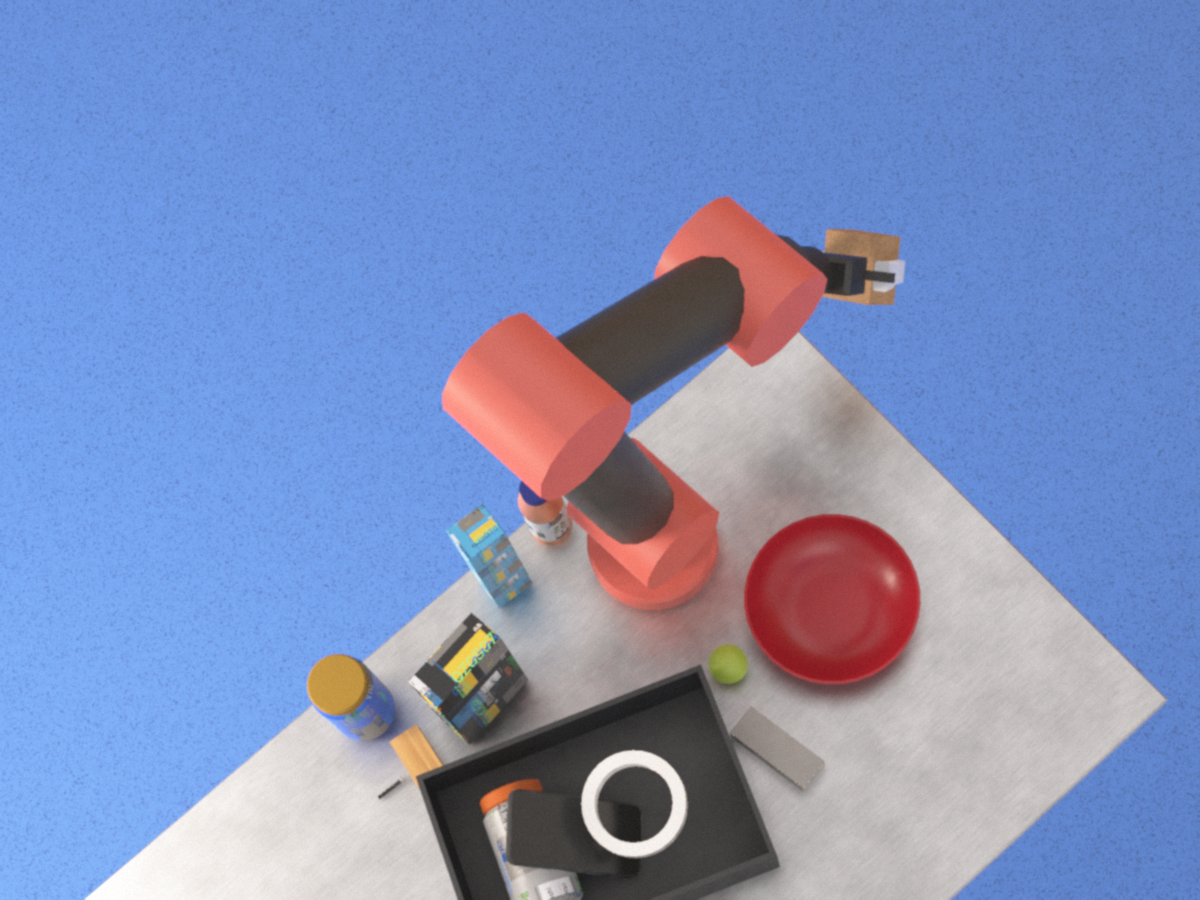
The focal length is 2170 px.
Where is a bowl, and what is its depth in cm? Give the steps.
Position in the image: (832, 599)
Endpoints: (744, 599), (920, 599)
Size in pixels = 920 - 744 = 176 px
True size ~ 17.5 cm
Distance from the camera = focal length * true size / size in pixels = 2170 * 17.5 / 176 = 215.8 cm
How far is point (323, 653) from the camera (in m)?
3.046
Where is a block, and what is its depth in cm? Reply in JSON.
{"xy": [415, 752], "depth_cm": 218.0}
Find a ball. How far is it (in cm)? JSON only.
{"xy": [728, 663], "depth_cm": 215.6}
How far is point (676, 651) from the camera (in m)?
2.206
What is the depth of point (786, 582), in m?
2.208
